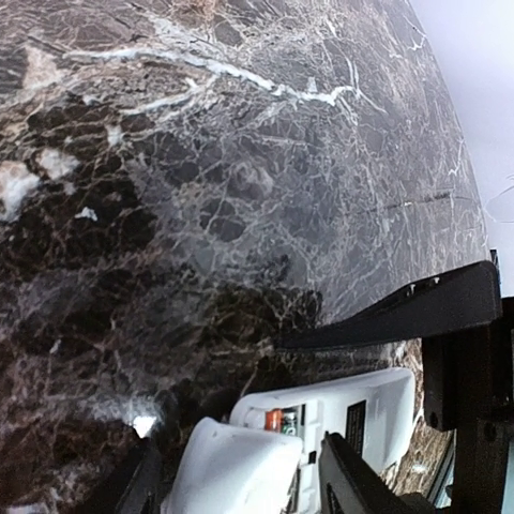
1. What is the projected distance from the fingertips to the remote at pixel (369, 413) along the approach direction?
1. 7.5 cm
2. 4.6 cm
2
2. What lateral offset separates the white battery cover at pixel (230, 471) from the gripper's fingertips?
left by 0.3 cm
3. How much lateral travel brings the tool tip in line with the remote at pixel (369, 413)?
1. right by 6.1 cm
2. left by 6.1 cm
1
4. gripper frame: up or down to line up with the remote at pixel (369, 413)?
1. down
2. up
1
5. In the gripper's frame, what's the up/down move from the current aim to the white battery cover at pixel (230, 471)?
down by 0.8 cm
